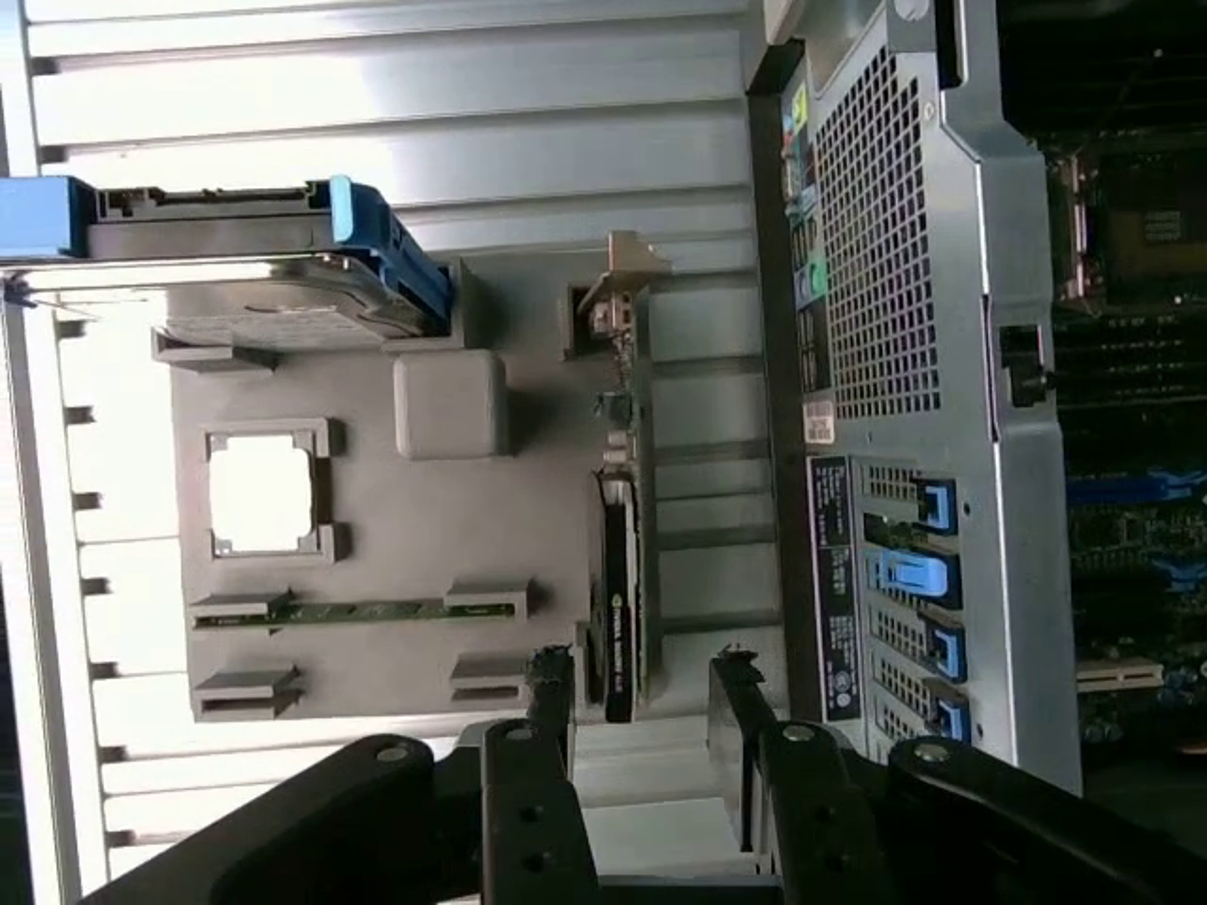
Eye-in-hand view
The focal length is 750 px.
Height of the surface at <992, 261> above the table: 6.6 inches
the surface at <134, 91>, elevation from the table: 0.0 inches
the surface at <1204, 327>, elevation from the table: 0.7 inches
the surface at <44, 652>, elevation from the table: 0.0 inches
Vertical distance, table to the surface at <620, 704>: 3.1 inches
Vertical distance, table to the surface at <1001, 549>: 6.6 inches
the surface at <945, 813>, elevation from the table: 9.9 inches
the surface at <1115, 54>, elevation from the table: 0.8 inches
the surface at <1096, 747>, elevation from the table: 0.9 inches
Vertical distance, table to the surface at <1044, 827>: 10.3 inches
